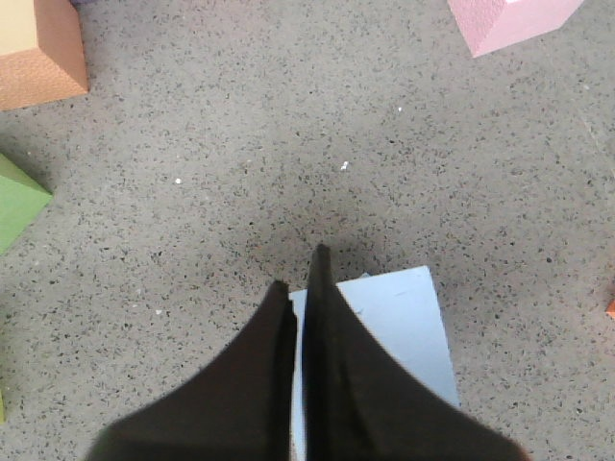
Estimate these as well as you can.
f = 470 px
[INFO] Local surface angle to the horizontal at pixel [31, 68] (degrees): 89
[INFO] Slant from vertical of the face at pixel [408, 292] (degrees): 89
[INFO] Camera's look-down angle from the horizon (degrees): 81
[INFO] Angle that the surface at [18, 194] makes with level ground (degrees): 89
